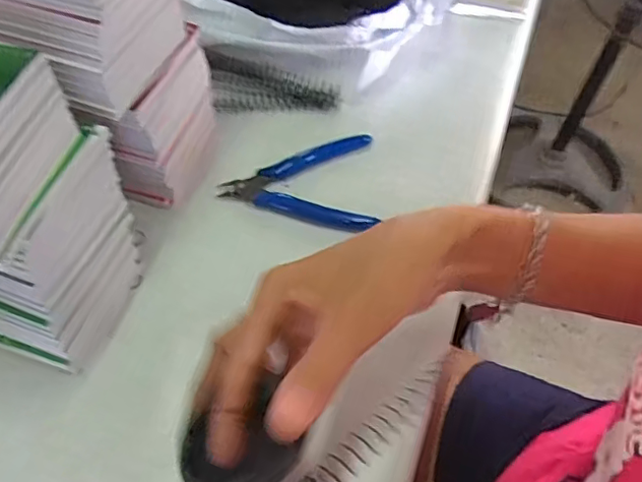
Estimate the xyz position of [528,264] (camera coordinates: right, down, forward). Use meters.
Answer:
(0.111, 0.013, 0.305)

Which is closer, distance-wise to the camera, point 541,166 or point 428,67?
point 428,67

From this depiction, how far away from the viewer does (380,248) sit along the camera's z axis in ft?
0.881

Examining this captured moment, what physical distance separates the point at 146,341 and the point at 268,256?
0.099 meters

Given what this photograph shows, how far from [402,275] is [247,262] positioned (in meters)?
0.163

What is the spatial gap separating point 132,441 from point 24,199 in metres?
0.157

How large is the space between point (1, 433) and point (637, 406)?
0.341 meters

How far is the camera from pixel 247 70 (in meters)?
0.492

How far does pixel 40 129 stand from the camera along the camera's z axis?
0.278 metres

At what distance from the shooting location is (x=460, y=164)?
1.468 feet

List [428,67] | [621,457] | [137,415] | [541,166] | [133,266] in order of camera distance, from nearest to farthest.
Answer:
[621,457], [137,415], [133,266], [428,67], [541,166]

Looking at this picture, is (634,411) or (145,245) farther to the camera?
(145,245)

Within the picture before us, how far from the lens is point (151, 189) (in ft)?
1.341

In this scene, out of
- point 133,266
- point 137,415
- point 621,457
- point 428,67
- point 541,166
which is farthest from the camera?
point 541,166

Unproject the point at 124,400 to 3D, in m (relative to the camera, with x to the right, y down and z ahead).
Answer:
(-0.121, 0.098, 0.351)

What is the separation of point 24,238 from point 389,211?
245mm

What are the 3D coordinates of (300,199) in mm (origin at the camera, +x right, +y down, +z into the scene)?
(-15, -30, 420)

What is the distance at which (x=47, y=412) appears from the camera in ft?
1.135

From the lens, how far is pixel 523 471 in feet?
1.388

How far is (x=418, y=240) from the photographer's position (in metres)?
0.275

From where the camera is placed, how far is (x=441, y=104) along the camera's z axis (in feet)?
1.570

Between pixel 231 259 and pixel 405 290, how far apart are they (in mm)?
171
